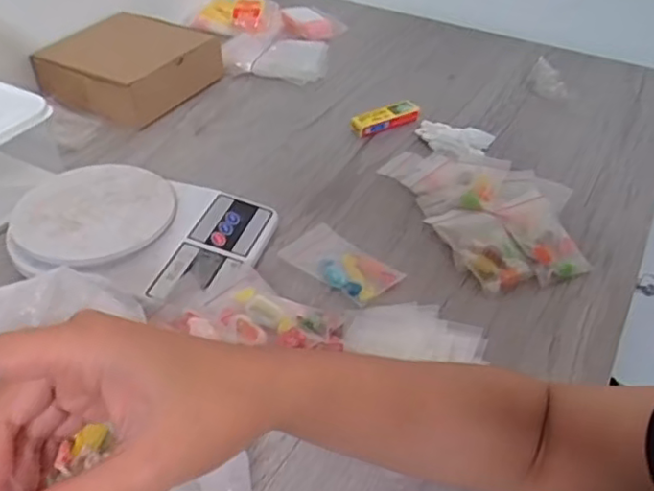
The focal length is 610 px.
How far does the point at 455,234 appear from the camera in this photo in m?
0.53

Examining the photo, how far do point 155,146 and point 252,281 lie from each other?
0.28 meters

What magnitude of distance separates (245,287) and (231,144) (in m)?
0.26

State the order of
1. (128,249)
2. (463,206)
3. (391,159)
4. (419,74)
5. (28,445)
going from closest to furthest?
(28,445) < (128,249) < (463,206) < (391,159) < (419,74)

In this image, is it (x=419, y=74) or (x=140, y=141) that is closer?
(x=140, y=141)

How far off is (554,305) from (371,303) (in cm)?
15.2

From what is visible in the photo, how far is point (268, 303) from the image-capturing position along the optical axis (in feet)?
1.48

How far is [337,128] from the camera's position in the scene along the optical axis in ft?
2.31

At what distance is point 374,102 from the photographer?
2.568 feet

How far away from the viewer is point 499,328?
475mm

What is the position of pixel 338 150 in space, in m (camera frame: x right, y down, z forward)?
(0.013, -0.105, 0.679)

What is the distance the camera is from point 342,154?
0.67 m

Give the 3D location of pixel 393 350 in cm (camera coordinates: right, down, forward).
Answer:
(4.9, 7.7, 44.6)

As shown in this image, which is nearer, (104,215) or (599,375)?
(599,375)

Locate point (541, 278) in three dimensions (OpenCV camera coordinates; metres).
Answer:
(0.183, 0.028, 0.518)

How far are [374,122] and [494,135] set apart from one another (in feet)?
0.44

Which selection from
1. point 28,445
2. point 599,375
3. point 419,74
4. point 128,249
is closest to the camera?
point 28,445

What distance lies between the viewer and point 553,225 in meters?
0.54

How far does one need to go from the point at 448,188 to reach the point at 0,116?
406 mm

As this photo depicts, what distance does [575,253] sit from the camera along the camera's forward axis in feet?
1.75

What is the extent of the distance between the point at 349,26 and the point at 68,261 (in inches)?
23.21

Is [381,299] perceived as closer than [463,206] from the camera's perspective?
Yes

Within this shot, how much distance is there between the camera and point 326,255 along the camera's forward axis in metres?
0.53
